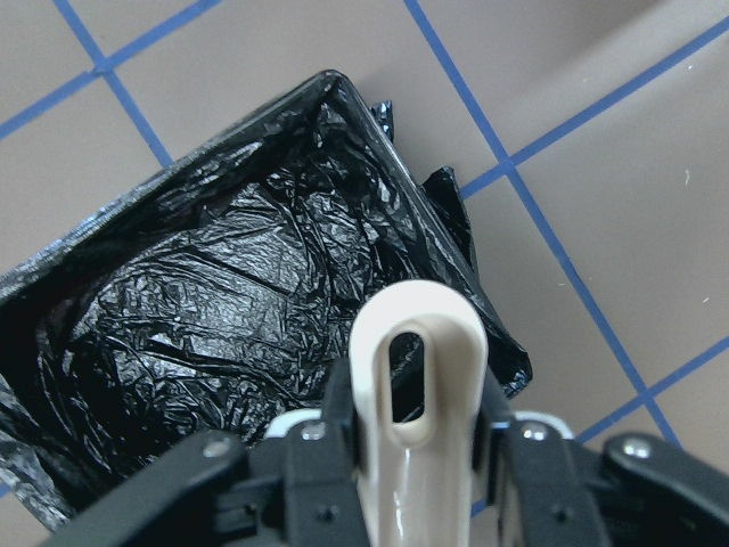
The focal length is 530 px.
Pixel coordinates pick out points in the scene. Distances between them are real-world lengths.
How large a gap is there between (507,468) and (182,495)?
0.06m

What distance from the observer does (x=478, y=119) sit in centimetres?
44.0

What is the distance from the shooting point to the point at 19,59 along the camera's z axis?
0.41 metres

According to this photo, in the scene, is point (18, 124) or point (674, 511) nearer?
point (674, 511)

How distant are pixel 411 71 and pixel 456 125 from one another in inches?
2.29

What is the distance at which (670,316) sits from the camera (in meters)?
0.45

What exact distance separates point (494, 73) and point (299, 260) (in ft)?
0.75

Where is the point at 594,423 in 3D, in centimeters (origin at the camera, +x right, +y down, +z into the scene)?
(19.1, 12.9, 44.7)

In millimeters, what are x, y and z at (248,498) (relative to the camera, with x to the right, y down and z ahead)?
(-23, 44, 102)

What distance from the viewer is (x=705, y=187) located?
45.4cm

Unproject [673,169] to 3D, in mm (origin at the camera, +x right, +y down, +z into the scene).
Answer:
(261, -88, 452)

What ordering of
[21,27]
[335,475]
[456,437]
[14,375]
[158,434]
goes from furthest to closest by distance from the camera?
[21,27] → [158,434] → [14,375] → [456,437] → [335,475]

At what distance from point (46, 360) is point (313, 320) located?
0.618 ft

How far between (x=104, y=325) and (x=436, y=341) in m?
0.32

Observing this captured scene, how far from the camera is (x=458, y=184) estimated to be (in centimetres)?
43.8

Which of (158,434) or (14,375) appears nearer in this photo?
(14,375)

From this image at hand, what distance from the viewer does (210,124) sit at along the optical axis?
42.5 centimetres

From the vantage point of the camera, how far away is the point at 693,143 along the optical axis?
45.3 cm

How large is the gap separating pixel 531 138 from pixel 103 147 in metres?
0.35

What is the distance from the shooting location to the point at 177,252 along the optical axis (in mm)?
380

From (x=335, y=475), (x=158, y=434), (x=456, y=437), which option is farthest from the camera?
(x=158, y=434)

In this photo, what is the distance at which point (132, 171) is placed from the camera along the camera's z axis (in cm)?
42.2

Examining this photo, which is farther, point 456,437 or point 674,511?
point 456,437
